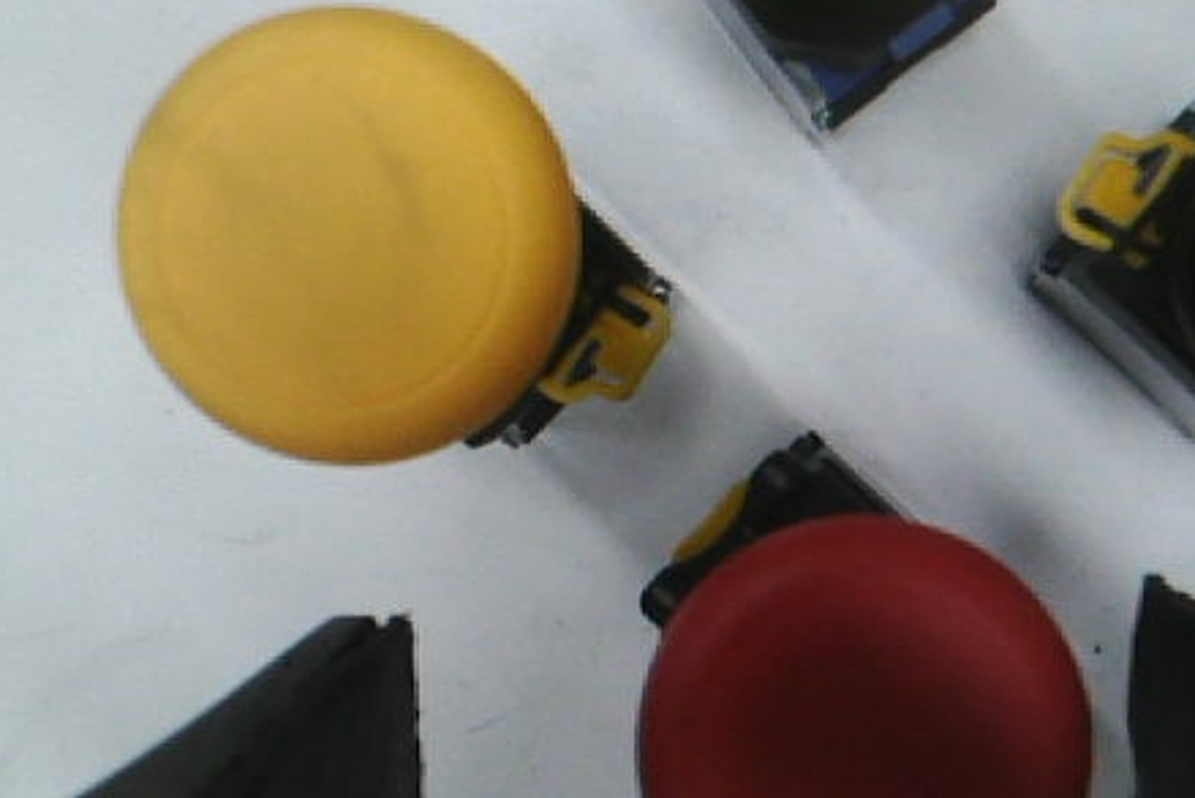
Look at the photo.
In reality, the yellow button at x=352, y=235 is 37 millimeters wide.
Measured from the camera, the red button at x=869, y=744 is 111 millimeters away.
